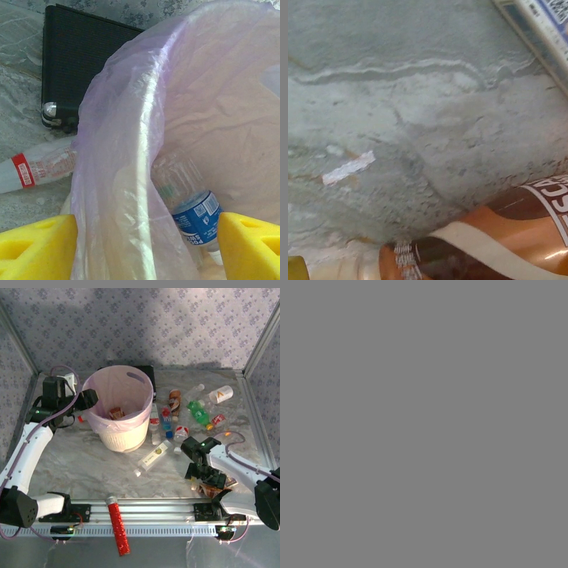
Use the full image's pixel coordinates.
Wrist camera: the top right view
(1) What offset, measured in the gripper's frame, separates the fingertips from the brown Nescafe bottle @ (x=512, y=241)? (Unit: cm)
Solution: right by 2.3 centimeters; up by 0.8 centimeters; forward by 0.4 centimeters
